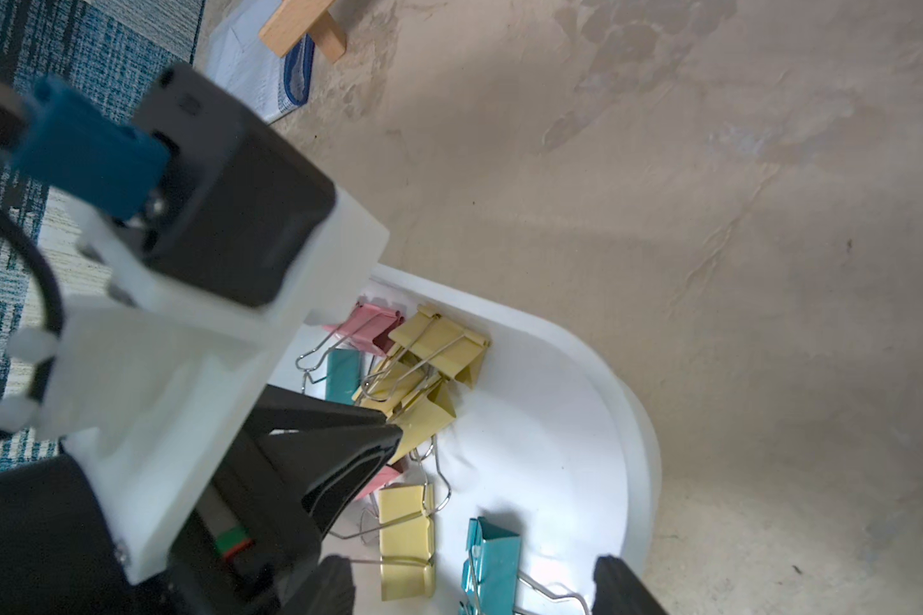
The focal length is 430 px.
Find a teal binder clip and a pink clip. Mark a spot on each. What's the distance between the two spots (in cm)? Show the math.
Teal binder clip: pixel (493, 544), depth ≈ 19.1 cm
Pink clip: pixel (370, 323), depth ≈ 25.9 cm
Difference in the image plane ≈ 11.7 cm
Depth difference = 25.9 - 19.1 = 6.8 cm
Distance = sqrt(difference in the image plane^2 + depth difference^2) = sqrt(11.7^2 + 6.8^2) = 13.5 cm
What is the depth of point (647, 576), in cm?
16.7
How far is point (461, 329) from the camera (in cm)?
22.6
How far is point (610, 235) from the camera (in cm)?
19.3
